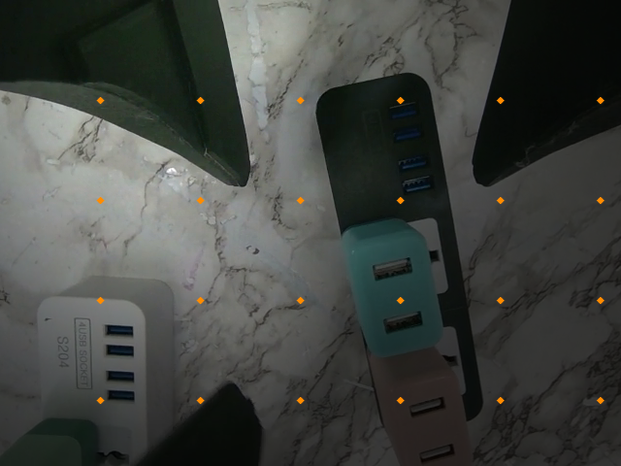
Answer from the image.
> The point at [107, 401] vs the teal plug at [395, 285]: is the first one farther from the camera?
Yes
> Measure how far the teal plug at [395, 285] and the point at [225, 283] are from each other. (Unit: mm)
111
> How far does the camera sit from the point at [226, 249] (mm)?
215
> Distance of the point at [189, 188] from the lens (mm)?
211
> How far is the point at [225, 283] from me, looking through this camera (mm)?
218
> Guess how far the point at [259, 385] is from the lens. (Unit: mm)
225
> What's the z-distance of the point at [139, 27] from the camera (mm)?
74
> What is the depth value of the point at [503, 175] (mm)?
126
